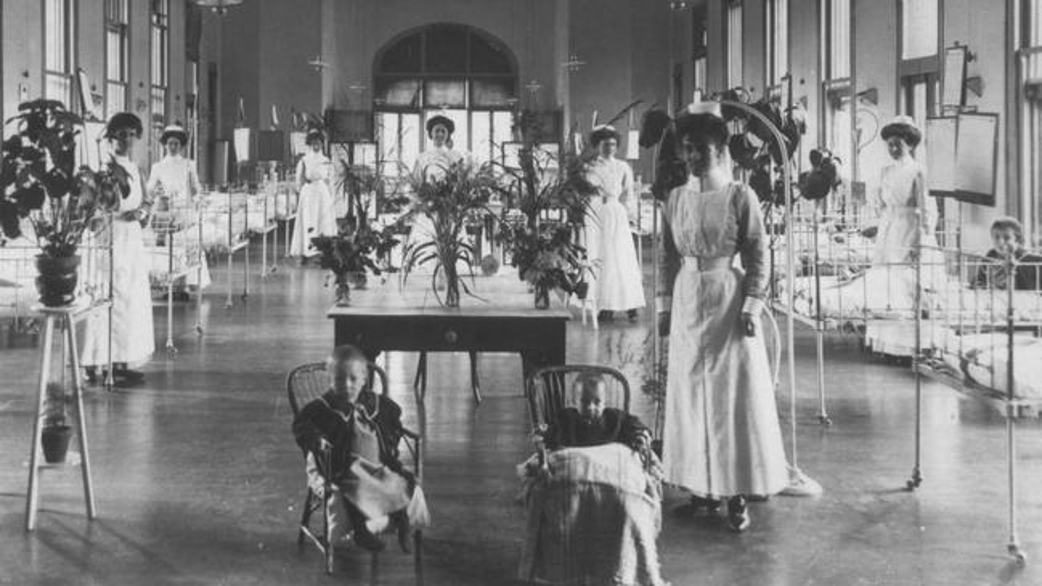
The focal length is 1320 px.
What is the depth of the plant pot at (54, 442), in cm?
567.2
